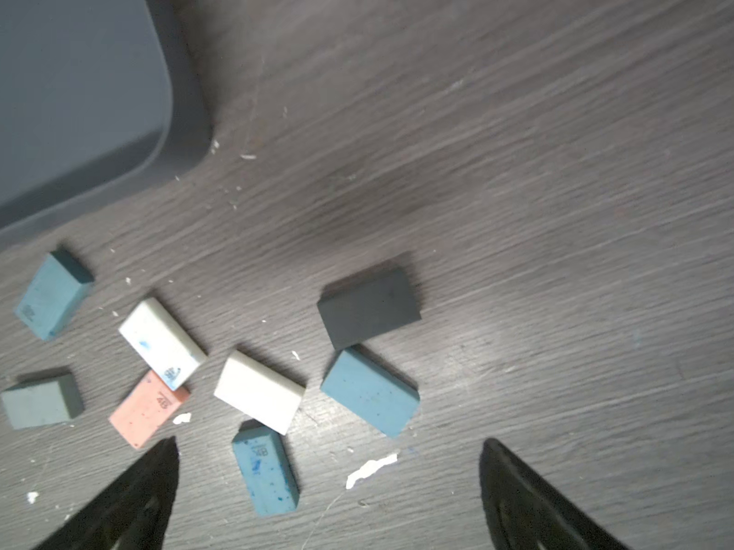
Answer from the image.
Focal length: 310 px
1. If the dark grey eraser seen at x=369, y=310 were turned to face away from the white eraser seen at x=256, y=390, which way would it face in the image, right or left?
right
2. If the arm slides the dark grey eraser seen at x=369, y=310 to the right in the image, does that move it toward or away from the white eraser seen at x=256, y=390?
away from
